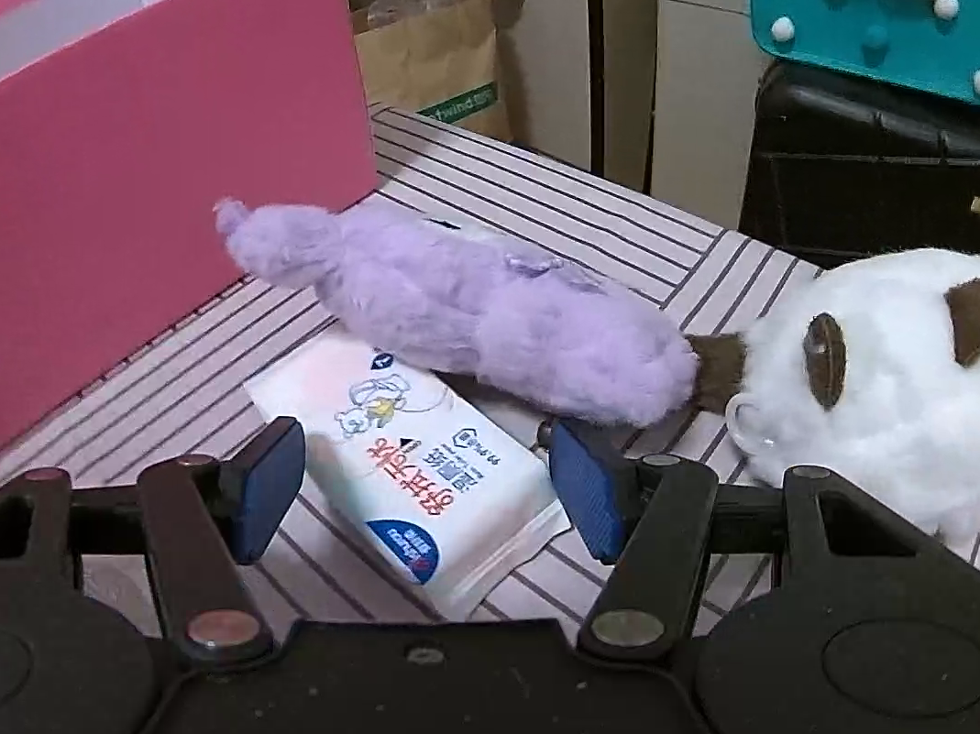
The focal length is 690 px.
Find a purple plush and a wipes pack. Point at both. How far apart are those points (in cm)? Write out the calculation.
Purple plush: at (464, 322), depth ≈ 15.7 cm
Wipes pack: at (427, 468), depth ≈ 15.7 cm
Difference in the image plane ≈ 3.6 cm
Depth difference = 15.7 - 15.7 = 0.0 cm
Straight-line distance = √(difference in the image plane² + depth difference²) = √(3.6² + 0.0²) = 3.6 cm
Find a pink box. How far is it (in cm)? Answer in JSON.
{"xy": [24, 212], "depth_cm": 17.7}
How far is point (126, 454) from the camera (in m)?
0.20
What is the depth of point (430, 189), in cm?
28.4
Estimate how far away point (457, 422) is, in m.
0.17
